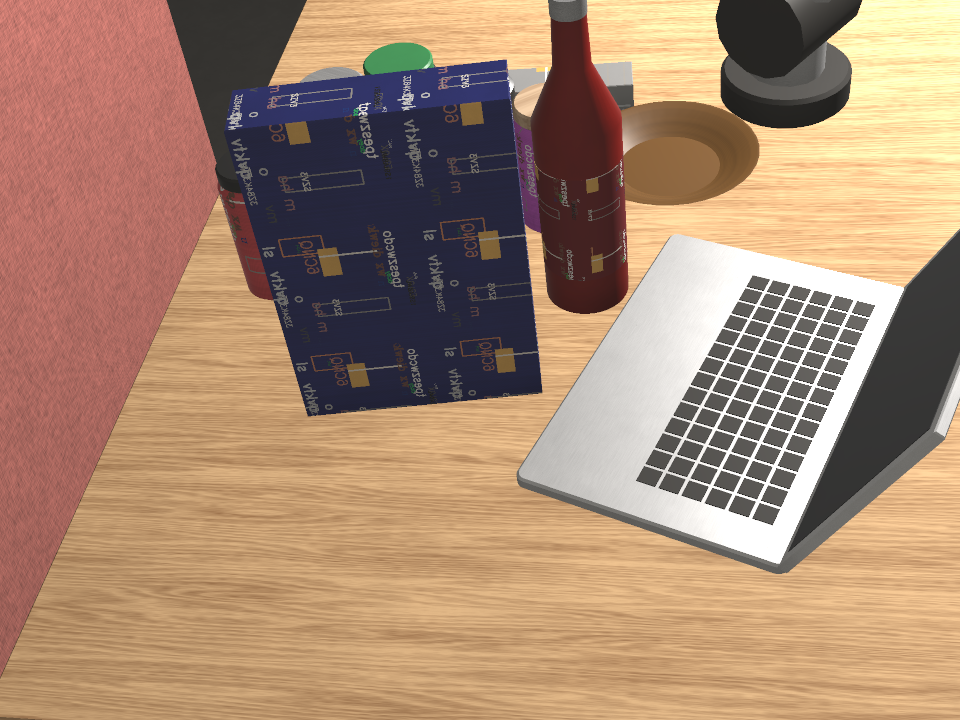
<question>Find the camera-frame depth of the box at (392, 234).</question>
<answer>990 mm</answer>
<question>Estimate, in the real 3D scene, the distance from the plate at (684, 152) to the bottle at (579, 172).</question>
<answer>298 mm</answer>
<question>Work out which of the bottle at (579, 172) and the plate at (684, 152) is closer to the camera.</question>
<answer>The bottle</answer>
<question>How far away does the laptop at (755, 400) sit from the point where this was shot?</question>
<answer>1067 mm</answer>
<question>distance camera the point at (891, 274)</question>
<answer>1175 mm</answer>
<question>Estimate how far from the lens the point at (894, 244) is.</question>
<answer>1203 mm</answer>
